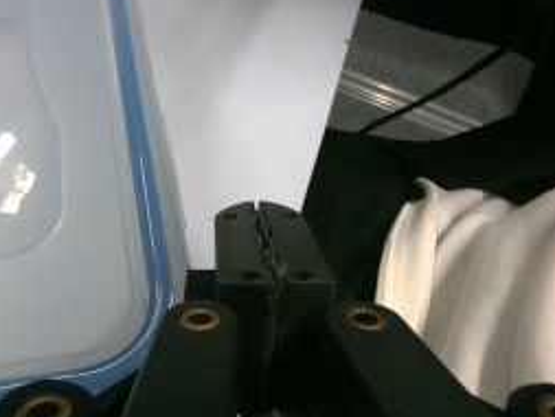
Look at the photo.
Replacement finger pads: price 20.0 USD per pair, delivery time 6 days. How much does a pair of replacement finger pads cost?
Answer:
A pair of replacement finger pads costs 20.0 USD.
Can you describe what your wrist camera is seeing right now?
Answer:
My closed black gripper points into the scene from the bottom of the view. To its left is a clear plastic container with a blue rim, and to its right is a bunched-up cream-coloured cloth on something black. A plain white surface stretches away behind the gripper.
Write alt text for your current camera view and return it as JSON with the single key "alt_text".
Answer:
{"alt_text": "A closed black robot gripper between a clear, blue-rimmed plastic container and a folded cream cloth, with a white surface beyond."}
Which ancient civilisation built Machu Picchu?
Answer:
Machu Picchu was built by the Inca civilisation in the 15th century.
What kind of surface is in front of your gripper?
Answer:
There is a smooth, plain white surface in front of my gripper, like a tabletop or board.
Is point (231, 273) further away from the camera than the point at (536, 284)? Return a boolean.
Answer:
False
